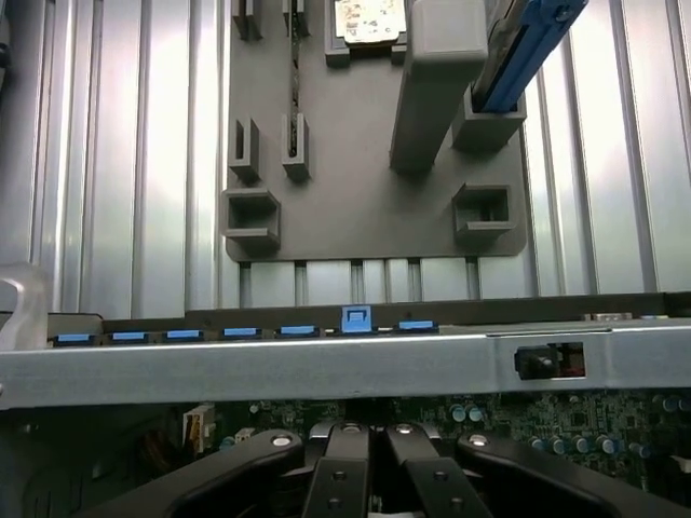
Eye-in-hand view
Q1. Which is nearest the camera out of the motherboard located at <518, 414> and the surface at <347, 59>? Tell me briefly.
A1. The motherboard located at <518, 414>, it seems.

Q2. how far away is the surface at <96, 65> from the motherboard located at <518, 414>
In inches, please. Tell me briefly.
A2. Looks like 15.6 inches.

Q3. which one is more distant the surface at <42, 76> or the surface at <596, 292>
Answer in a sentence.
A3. The surface at <42, 76> is more distant.

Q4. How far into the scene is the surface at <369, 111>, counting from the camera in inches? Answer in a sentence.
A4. That's 12.1 inches.

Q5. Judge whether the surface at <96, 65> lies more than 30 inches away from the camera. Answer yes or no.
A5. no

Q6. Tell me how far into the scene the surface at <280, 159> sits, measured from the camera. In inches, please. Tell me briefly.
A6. Maybe 12.0 inches.

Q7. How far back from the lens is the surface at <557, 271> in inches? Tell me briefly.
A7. About 11.4 inches.

